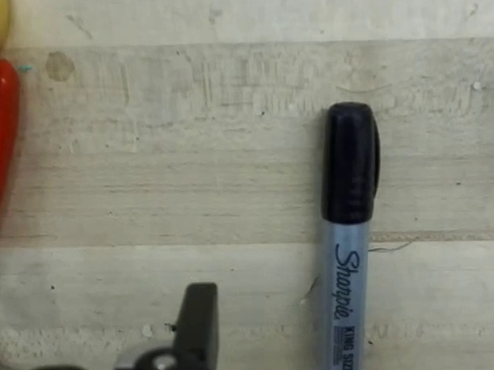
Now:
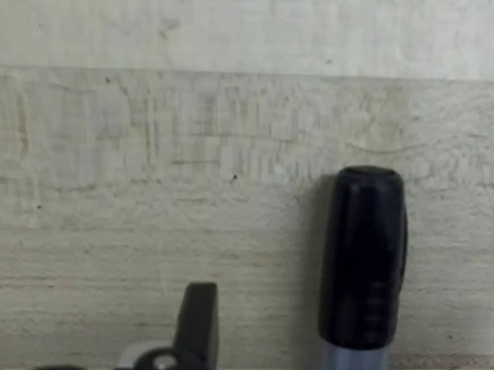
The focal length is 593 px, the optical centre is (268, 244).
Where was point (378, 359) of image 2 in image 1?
[361, 231]
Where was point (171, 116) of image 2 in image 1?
[219, 74]
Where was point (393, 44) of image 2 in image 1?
[365, 17]
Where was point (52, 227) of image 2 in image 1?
[146, 151]
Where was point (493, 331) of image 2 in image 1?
[446, 213]
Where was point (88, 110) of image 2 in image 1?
[166, 73]
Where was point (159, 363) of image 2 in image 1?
on the gripper
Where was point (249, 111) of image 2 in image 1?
[270, 68]
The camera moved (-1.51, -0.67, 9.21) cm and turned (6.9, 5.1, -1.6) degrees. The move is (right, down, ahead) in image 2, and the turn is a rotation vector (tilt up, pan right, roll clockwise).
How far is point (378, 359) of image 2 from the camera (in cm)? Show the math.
Same point in image 1: (361, 231)
Lens distortion: small
With the camera's turn undone = (361, 231) rotated by (-6.9, -5.1, 1.6) degrees = (307, 304)
Parallax in x = 307 − 378 = -71 px
Pixels from centre = 307 − 268 = 39 px
Depth = (focal length × move right − pixels from centre × move ahead) / parallax = (593 × (-1.51) − 39 × 9.21) / (-71) = (-895.43 − 359.19) / (-71) = -1254.62 / (-71) = 17.7 cm
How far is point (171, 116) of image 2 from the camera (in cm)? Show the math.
Same point in image 1: (219, 74)
Lens distortion: small
With the camera's turn undone = (219, 74) rotated by (-6.9, -5.1, 1.6) degrees = (171, 146)
Parallax in y = 146 − 116 = 30 px
Pixels from centre = 146 − 244 = -98 px
Depth = (focal length × move down − pixels from centre × move ahead) / parallax = (593 × (-0.67) − (-98) × 9.21) / 30 = (-397.31 − (-902.58)) / 30 = 505.27 / 30 = 16.8 cm
